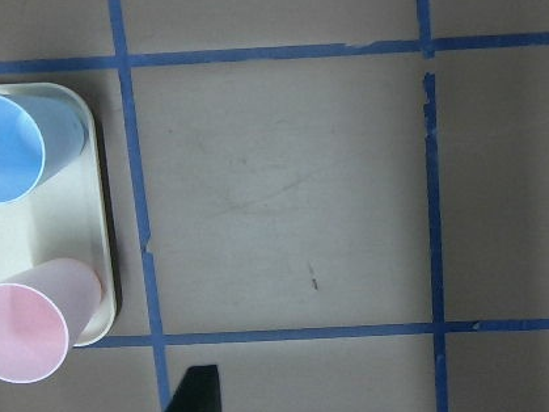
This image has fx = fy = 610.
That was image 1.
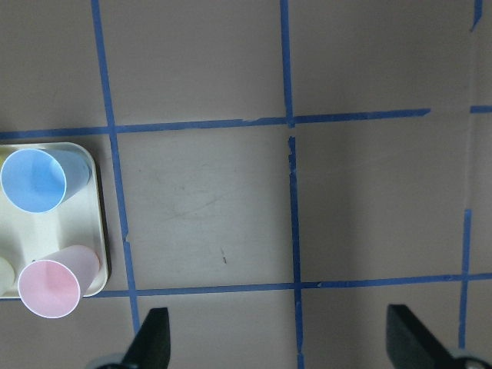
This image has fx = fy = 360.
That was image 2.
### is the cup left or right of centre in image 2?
left

